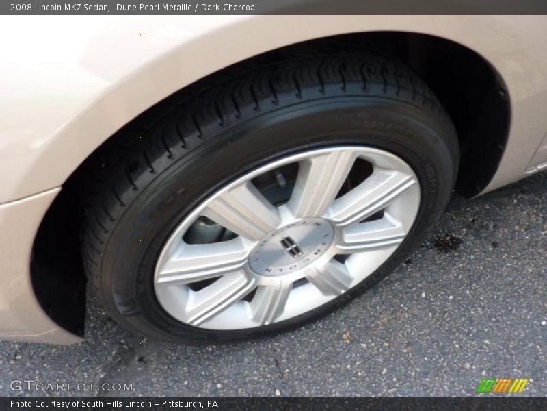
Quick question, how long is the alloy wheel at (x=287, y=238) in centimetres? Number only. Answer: 47
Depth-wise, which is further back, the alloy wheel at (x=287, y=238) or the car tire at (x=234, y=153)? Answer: alloy wheel
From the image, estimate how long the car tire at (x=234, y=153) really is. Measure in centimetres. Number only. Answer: 57
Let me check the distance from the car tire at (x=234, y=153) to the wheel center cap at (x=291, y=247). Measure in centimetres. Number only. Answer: 27
